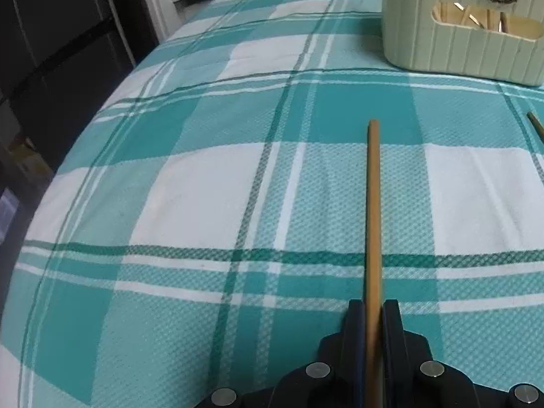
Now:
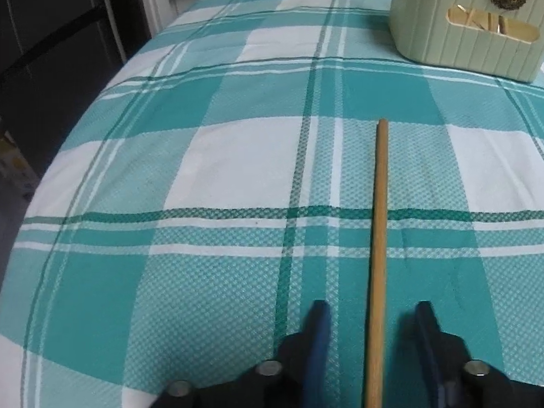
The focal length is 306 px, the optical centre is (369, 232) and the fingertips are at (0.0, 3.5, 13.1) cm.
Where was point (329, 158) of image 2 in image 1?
[281, 192]
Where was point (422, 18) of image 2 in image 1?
[405, 19]
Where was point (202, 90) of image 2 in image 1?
[179, 113]
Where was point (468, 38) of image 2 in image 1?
[460, 39]
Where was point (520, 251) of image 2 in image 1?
[493, 304]
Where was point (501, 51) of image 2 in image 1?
[501, 51]
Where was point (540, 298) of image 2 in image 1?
[510, 364]
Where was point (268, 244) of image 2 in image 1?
[211, 288]
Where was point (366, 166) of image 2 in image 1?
[320, 200]
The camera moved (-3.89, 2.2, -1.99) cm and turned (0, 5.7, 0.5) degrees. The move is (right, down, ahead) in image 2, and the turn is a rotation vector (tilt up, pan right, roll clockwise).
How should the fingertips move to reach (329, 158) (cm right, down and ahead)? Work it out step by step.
Match in image 1: (281, 192)
Lens distortion: small
Corrected for the turn = (281, 192) rotated by (0, -5.7, -0.5) degrees = (247, 192)
Parallax in x = 247 − 329 = -82 px
Pixels from centre = 247 − 369 = -122 px
Depth = (focal length × move right − pixels from centre × move ahead) ÷ parallax = (306 × (-3.89) − (-122) × (-1.99)) ÷ (-82) = (-1190.34 − 242.78) ÷ (-82) = -1433.12 ÷ (-82) = 17.5 cm
Right of the camera ≈ -2.4 cm
Down from the camera ≈ -4.4 cm
From the fingertips = (right, down, depth) − fingertips = (-2.4, -4.4, 17.5) − (0.0, 3.5, 13.1) = (-2.4, -7.9, 4.4) cm
Between the fingers? no
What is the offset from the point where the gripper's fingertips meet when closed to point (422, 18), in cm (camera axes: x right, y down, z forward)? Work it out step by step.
Match in image 1: (405, 19)
Lens distortion: too large to triangulate
Depth by eye ≈ 21.4 cm
Right of the camera ≈ 4.5 cm
Down from the camera ≈ -18.5 cm
From the fingertips = (right, down, depth) − fingertips = (4.5, -18.5, 21.4) − (0.0, 3.5, 13.1) = (4.5, -22.0, 8.3) cm
Between the fingers? no
